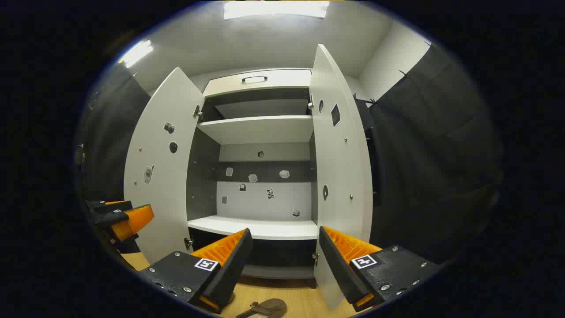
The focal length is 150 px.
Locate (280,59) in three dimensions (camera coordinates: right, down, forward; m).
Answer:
(-0.040, -1.474, 1.323)

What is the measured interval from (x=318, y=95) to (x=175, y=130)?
0.464m

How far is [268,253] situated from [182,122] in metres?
0.708

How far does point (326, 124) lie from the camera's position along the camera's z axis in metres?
0.295

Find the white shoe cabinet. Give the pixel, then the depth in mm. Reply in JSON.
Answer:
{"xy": [258, 128], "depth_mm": 570}

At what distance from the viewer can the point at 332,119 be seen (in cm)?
24.9

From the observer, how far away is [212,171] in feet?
2.113

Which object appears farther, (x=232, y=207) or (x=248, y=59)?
(x=248, y=59)

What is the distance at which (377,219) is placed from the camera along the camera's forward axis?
0.652m

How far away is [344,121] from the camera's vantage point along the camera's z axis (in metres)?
0.193

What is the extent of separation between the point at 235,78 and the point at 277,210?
2.455 ft

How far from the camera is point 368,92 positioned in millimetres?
1320

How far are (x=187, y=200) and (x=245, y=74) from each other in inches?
26.53

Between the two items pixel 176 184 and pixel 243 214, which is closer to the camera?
pixel 176 184

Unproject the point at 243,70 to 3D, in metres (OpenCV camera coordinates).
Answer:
(-0.537, -1.416, 1.449)

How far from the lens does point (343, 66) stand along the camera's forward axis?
1.442 meters

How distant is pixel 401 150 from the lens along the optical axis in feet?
2.177

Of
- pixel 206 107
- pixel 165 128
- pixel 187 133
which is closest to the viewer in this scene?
pixel 165 128
